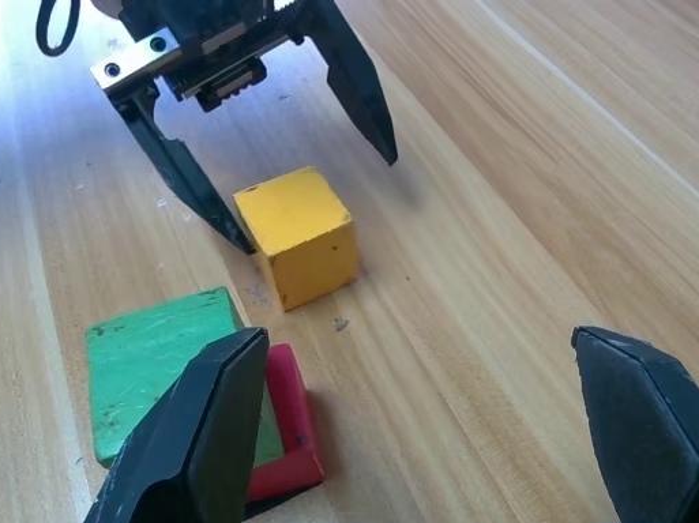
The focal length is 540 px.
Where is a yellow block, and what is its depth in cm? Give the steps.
Position in the image: (300, 225)
Edge pixels: (280, 177), (326, 292)
Size in the image = sqrt((326 - 280)^2 + (292 - 177)^2) = 124 px
Actual size ≈ 5.4 cm
Distance from the camera = focal length * actual size / size in the image = 540 * 5.4 / 124 = 23.5 cm
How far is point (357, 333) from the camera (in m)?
0.238
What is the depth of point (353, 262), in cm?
24.1
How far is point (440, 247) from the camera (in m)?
0.261
